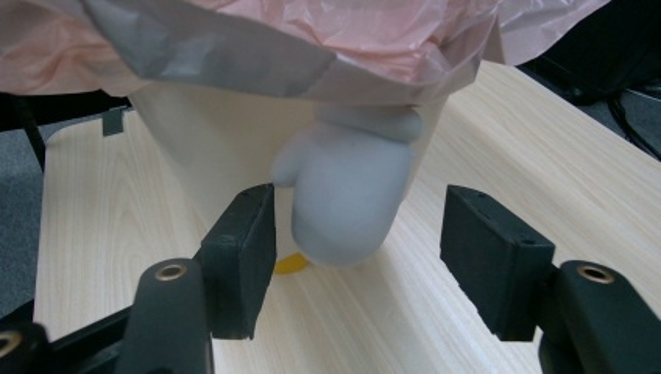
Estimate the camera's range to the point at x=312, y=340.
About 24.3 cm.
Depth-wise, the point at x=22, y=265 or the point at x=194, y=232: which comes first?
The point at x=194, y=232.
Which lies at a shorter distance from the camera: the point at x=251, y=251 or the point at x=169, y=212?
The point at x=251, y=251.
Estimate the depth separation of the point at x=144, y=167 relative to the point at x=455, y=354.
About 10.8 cm.
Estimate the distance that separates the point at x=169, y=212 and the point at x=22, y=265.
About 94.7 cm.
